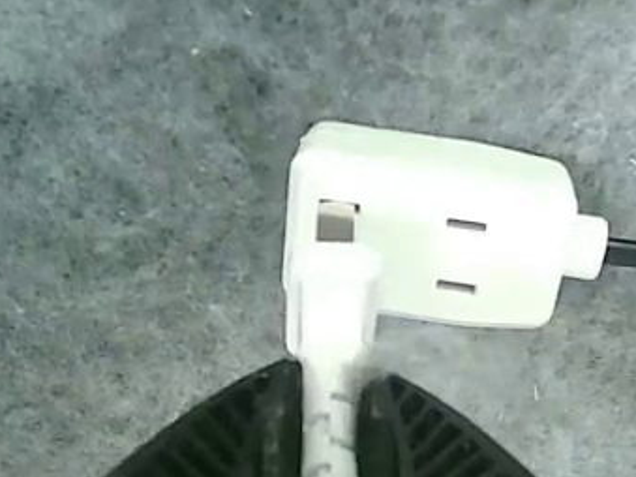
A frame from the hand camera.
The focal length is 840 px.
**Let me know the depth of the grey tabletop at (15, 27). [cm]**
Estimated at 15.4 centimeters.

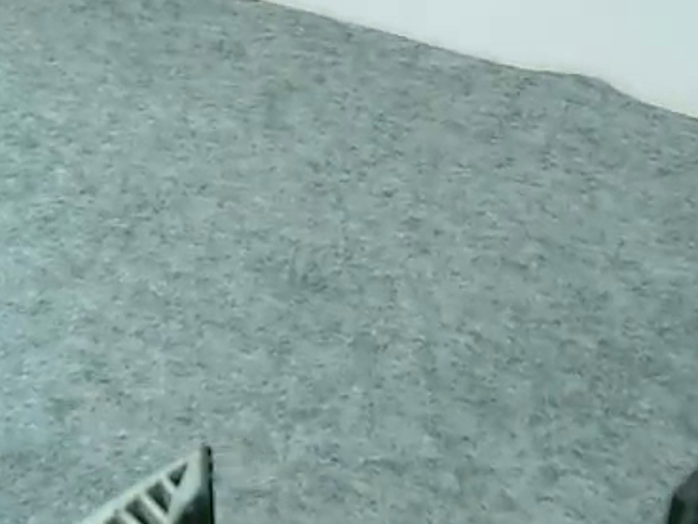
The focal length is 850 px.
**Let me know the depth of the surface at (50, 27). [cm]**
Estimated at 45.7 centimeters.

